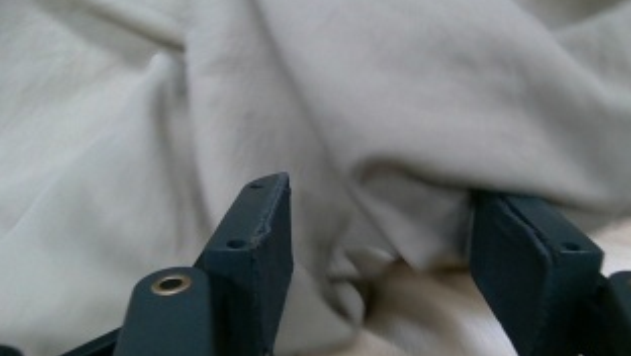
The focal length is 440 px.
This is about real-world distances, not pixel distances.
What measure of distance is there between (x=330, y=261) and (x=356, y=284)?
10mm

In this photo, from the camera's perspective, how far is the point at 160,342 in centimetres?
5.8

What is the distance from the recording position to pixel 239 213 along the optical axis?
8.6 centimetres

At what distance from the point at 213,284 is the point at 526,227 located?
0.185 feet

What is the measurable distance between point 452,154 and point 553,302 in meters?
0.036

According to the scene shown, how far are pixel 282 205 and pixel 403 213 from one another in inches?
1.25

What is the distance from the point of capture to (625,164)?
0.300 feet

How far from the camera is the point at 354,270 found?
0.428 ft

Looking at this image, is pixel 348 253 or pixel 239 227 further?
pixel 348 253

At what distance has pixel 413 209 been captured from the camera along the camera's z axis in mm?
105

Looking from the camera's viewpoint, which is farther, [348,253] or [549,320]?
[348,253]

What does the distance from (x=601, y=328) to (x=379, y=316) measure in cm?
6.7

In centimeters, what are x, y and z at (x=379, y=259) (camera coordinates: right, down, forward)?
(1.9, 2.4, 12.9)

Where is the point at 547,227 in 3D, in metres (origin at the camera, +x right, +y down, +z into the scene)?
(0.041, 0.009, 0.075)

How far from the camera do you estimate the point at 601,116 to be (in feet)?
0.296

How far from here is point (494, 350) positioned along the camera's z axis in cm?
12.2

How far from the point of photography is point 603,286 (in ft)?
0.219

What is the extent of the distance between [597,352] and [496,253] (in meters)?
0.026

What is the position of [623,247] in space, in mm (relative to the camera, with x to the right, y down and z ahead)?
(91, 21, 122)

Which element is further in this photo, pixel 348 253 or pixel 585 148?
pixel 348 253

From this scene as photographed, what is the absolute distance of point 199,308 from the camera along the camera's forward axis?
65 mm
